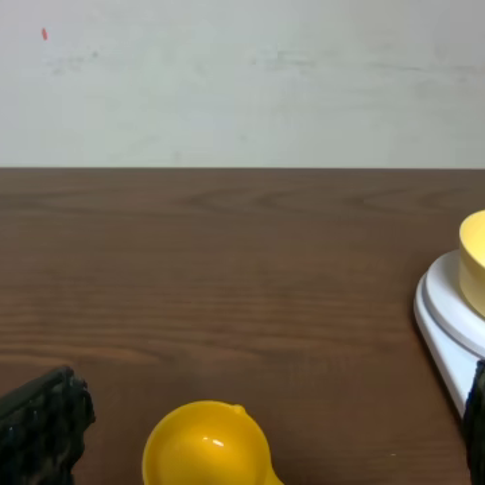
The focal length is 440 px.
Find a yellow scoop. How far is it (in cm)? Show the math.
Pixel: (206, 445)
Edge pixels: (147, 443), (266, 443)
Size in the image = 266 − 147 = 119 px
True size ≈ 6.1 cm
Depth = focal length × true size / size in the image = 440 × 6.1 / 119 = 22.6 cm
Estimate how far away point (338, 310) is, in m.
0.368
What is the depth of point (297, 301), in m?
0.376
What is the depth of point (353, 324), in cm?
35.4
